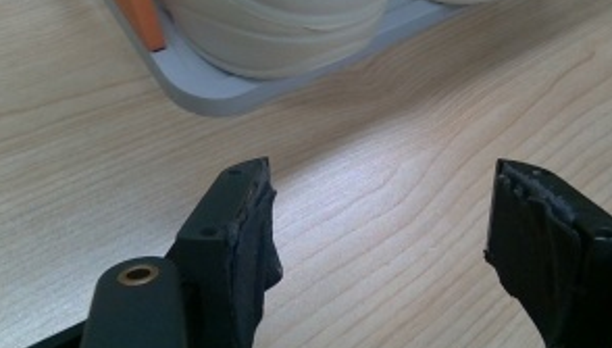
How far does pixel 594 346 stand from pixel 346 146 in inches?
5.05

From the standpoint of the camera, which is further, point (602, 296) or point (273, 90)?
point (273, 90)

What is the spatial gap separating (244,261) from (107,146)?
11.1cm

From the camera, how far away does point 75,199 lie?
0.160m

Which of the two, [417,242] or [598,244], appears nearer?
[598,244]

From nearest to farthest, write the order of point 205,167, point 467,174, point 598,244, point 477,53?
point 598,244
point 205,167
point 467,174
point 477,53

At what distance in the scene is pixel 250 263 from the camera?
0.281 ft

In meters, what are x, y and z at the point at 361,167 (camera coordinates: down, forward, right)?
(-0.003, 0.187, 0.023)

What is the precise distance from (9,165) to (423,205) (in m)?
0.153

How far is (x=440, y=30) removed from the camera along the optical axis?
0.761 ft

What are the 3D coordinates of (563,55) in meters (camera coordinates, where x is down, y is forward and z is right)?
(-0.067, 0.245, 0.144)

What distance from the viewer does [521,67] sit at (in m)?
0.233

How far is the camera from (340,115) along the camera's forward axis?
0.197 m

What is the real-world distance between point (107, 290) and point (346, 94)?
0.152 m

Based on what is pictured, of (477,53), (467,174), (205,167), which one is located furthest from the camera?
(477,53)

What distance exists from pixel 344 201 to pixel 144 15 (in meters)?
0.101

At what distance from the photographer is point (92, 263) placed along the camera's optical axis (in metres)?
0.152

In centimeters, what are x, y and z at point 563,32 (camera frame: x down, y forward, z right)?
(-8.2, 25.3, 14.9)

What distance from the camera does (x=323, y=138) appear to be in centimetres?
19.0

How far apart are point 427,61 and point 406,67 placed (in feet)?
0.043

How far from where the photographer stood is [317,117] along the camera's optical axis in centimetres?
19.4

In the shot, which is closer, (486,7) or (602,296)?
(602,296)

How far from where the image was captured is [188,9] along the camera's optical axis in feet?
0.543
